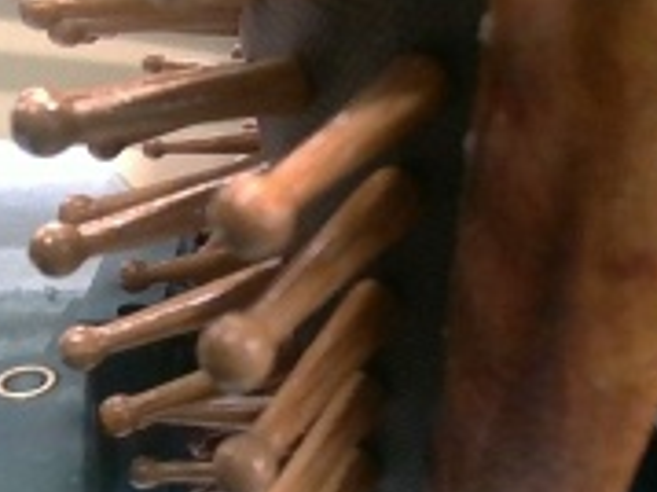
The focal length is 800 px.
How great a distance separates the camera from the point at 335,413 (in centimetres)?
7.4

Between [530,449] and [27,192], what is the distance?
2.049 m

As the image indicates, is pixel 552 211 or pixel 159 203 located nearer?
pixel 552 211

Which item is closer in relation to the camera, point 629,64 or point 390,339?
point 629,64

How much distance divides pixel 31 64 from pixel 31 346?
0.534 meters

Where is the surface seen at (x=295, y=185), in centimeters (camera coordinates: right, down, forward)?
(-0.2, -0.4, 5.3)

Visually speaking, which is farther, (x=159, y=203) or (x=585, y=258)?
(x=159, y=203)

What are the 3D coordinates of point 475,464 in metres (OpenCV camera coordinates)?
(0.012, 0.017, 0.065)

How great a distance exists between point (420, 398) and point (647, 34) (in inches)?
1.49

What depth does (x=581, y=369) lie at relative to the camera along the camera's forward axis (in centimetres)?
5.7

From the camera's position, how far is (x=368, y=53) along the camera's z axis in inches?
2.58

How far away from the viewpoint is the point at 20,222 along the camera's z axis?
182.7cm

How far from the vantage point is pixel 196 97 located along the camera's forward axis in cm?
6.6

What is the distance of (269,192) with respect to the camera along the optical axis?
52mm

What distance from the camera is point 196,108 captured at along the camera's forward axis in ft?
0.216

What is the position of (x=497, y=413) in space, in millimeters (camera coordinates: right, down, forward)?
(13, 13, 62)

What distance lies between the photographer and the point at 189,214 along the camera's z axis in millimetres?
74

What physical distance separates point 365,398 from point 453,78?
3.2cm

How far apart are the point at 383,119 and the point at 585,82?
0.015m

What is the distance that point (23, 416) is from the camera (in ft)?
0.233
